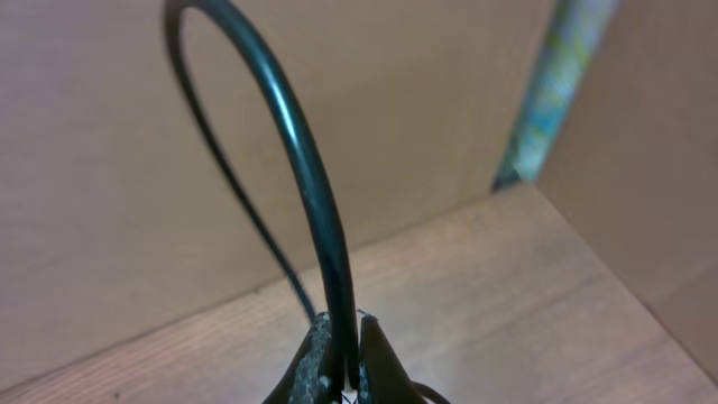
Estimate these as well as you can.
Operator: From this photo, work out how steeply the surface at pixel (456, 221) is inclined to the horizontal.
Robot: Approx. 0 deg
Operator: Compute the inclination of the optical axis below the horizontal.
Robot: Approx. 55 deg
